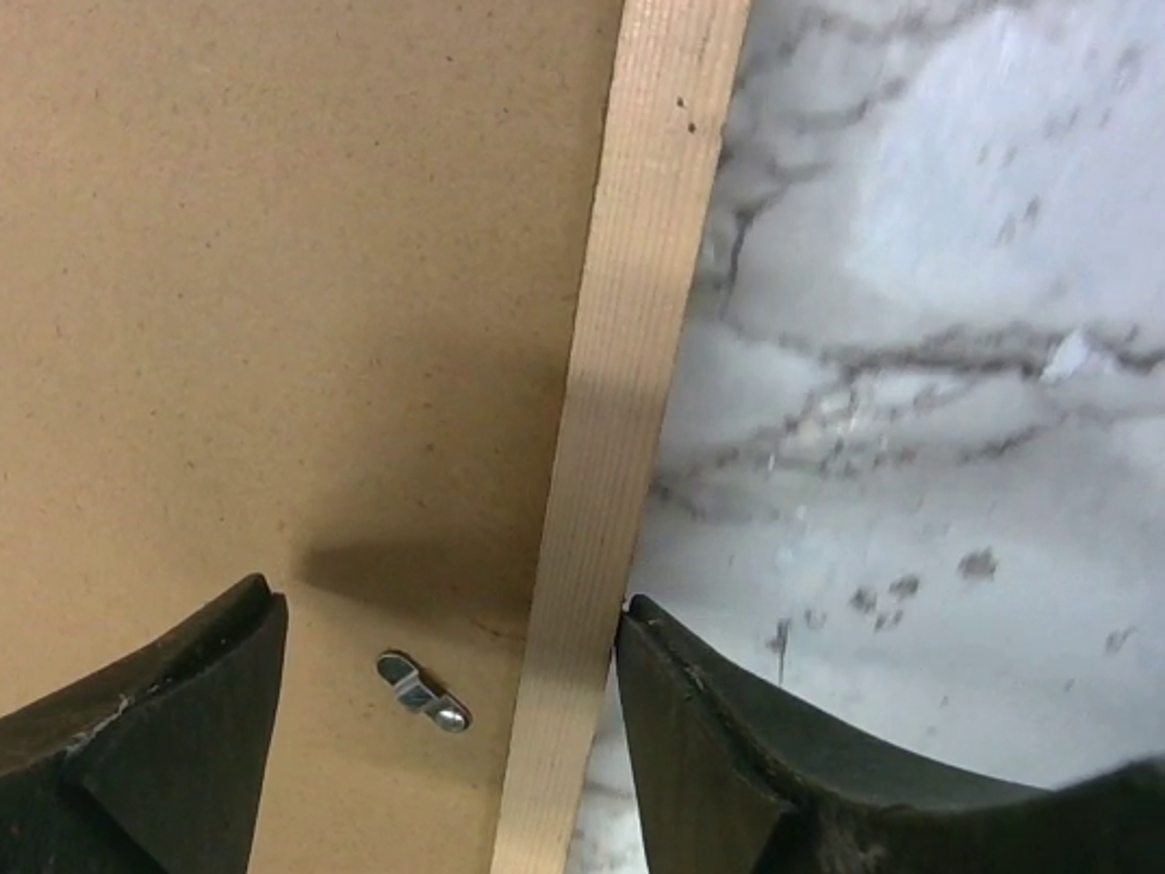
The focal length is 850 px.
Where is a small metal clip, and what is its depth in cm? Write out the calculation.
Location: (419, 692)
Endpoints: (380, 656), (461, 732)
Apparent size = √((461 − 380)² + (732 − 656)²) = 111 px
True size ≈ 2.2 cm
Depth = focal length × true size ÷ apparent size = 850 × 2.2 ÷ 111 = 16.8 cm
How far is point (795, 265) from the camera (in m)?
0.128
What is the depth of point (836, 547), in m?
0.148
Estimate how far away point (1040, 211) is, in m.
0.118
